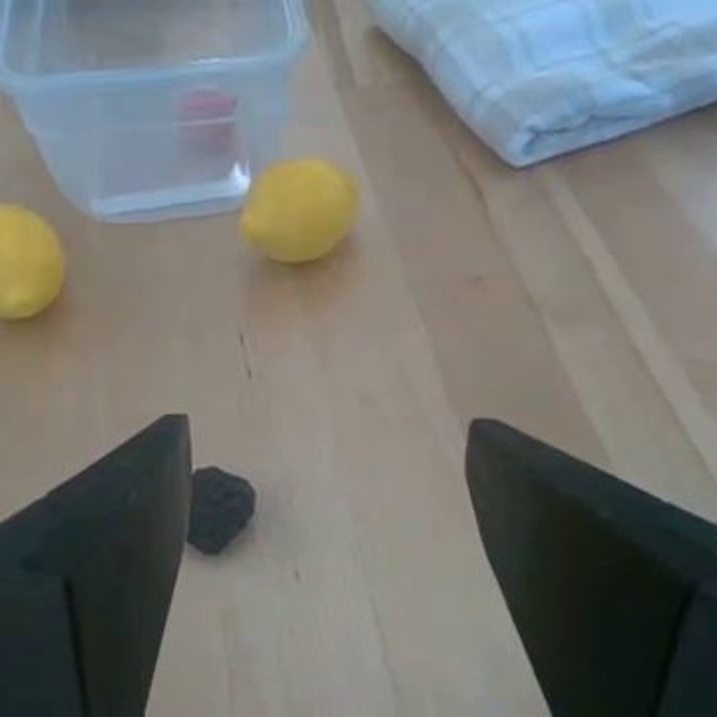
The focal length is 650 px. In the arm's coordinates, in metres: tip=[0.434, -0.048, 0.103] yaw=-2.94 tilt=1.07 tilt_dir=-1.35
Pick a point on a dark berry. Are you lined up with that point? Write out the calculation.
Dark berry: at (224, 496)
Spot straight below the gripper: (313, 659)
Gap right in the picture ≈ -0.028 m
Gap up in the picture ≈ 0.044 m
Picture right, in the arm's axes = (cos(yaw), sin(yaw)) = (cos(-2.94), sin(-2.94)) = (-0.980, -0.200)
Picture up, in the arm's axes = (-sin(yaw), cos(yaw)) = (0.200, -0.980)
Move = gap right × picture right + gap up × picture up = -0.028 × (-0.980, -0.200) + 0.044 × (0.200, -0.980) = (0.036, -0.038) m
New position = tip + move = (0.434, -0.048) + (0.036, -0.038) = (0.470, -0.086) m
Length of the move = √(0.036² + (-0.038)²) = 0.052 m
Lined up (within 0.02 m)? 0.052 ≥ 0.02, so no
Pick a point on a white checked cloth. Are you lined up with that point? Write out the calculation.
White checked cloth: at (560, 72)
Spot straight below the gripper: (313, 659)
Gap right in the picture ≈ 0.125 m
Gap up in the picture ≈ 0.248 m
Picture right, in the arm's axes = (cos(yaw), sin(yaw)) = (cos(-2.94), sin(-2.94)) = (-0.980, -0.200)
Picture up, in the arm's axes = (-sin(yaw), cos(yaw)) = (0.200, -0.980)
Move = gap right × picture right + gap up × picture up = 0.125 × (-0.980, -0.200) + 0.248 × (0.200, -0.980) = (-0.073, -0.268) m
New position = tip + move = (0.434, -0.048) + (-0.073, -0.268) = (0.361, -0.316) m
Length of the move = √((-0.073)² + (-0.268)²) = 0.278 m
Lined up (within 0.02 m)? 0.278 ≥ 0.02, so no
